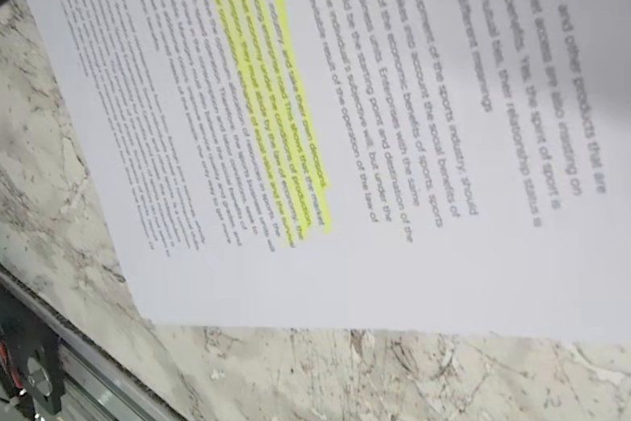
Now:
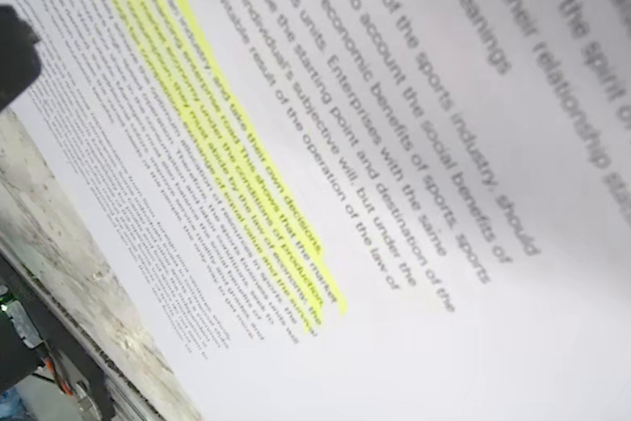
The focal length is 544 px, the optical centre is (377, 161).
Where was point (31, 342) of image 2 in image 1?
out of view
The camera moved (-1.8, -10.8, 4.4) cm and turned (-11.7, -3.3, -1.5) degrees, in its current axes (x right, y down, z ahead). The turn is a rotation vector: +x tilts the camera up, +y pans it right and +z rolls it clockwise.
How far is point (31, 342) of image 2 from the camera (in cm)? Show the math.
In image 1: out of view, so can't triangulate
Estimated depth ≈ 41.5 cm
